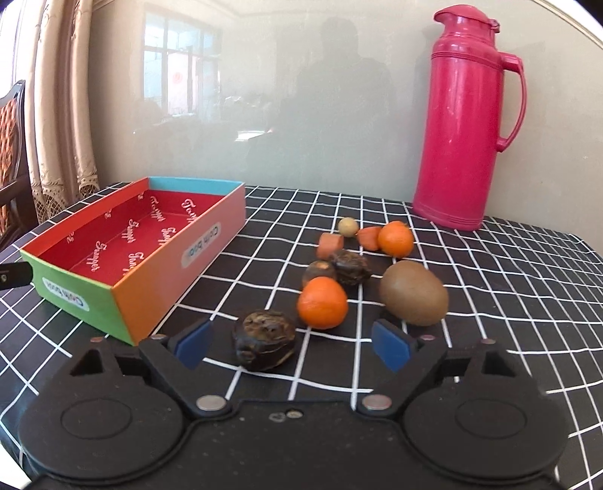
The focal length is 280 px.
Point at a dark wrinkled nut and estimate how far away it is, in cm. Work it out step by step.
Position in the image: (264, 345)
Edges: (233, 340), (295, 341)
Size in the image = √((295 − 233)² + (341 − 340)²) = 62 px
True size ≈ 4.1 cm
Depth = focal length × true size ÷ size in the image = 280 × 4.1 ÷ 62 = 18.5 cm
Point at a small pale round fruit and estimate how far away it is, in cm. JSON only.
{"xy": [348, 227], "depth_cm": 34.3}
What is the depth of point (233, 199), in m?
0.322
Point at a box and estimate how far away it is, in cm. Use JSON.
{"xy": [150, 290], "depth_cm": 19.3}
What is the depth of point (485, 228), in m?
0.414
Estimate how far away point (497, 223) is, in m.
0.440
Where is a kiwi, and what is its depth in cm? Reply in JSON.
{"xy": [413, 293], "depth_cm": 20.1}
